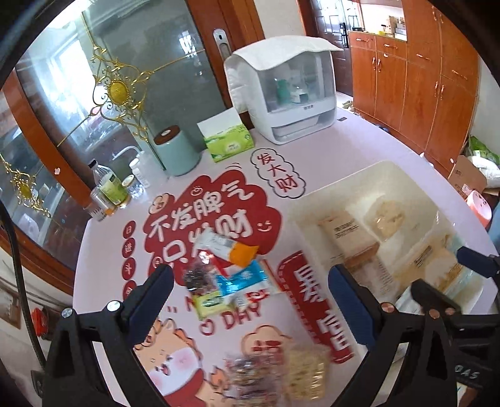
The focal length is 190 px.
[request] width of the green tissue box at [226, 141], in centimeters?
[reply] approximately 12.4 centimeters
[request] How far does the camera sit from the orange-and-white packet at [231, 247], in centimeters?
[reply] approximately 34.7 centimeters
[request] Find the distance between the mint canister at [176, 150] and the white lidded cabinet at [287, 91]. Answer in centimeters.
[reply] approximately 34.5 centimeters
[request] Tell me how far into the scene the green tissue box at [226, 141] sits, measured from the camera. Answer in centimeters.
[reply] approximately 51.5 centimeters
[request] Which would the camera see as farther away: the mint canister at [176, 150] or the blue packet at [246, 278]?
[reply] the mint canister
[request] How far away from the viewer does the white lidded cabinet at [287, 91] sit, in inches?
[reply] approximately 16.4 inches
